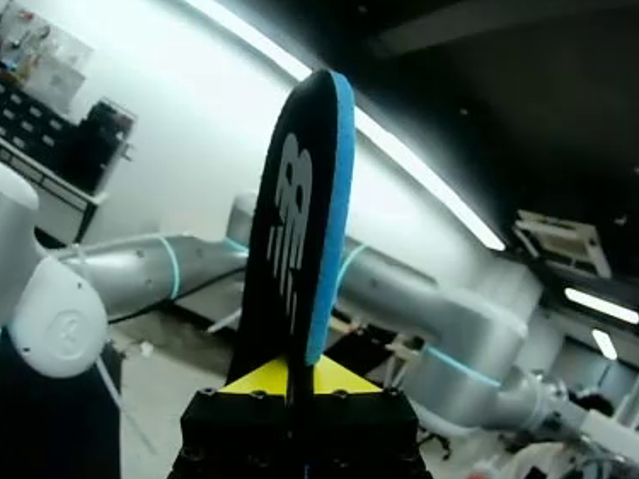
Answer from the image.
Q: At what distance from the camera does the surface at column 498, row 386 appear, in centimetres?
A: 39.8 cm
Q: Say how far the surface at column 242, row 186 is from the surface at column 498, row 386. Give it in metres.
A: 2.940 m
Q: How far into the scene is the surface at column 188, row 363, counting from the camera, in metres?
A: 2.537 m
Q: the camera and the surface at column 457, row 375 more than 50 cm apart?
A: no
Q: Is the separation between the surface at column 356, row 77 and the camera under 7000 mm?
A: yes
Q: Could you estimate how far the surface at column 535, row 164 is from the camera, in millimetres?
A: 3305 mm
